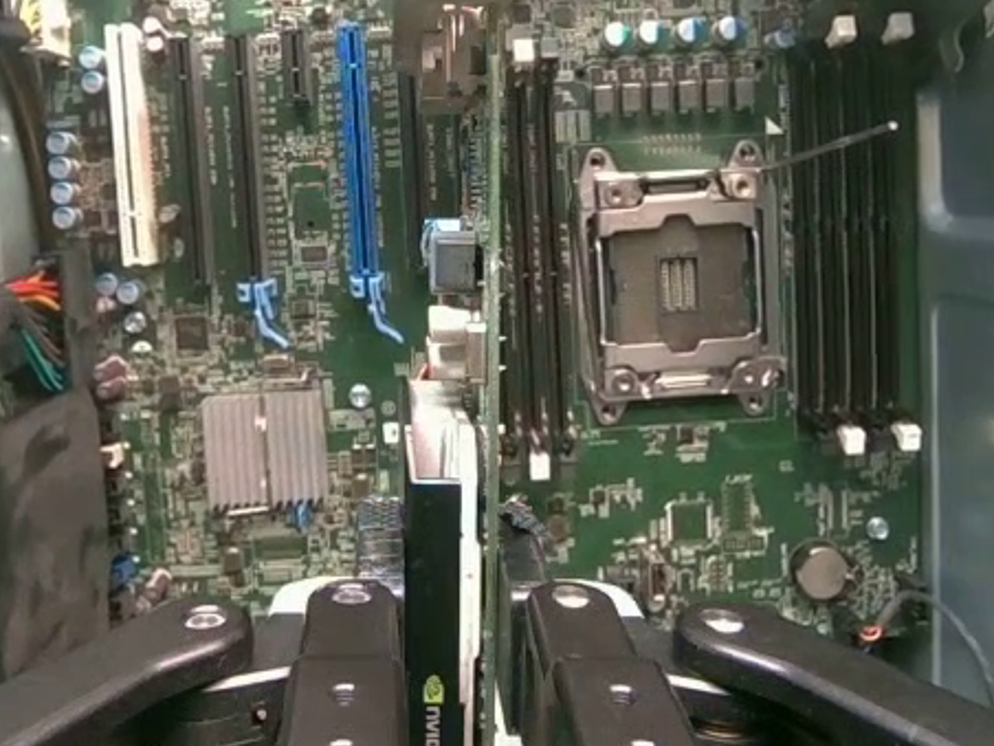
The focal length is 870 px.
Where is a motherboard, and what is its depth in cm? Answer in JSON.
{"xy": [707, 335], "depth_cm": 32.1}
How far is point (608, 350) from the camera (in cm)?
32.1
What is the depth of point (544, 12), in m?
0.32
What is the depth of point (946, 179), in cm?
30.9
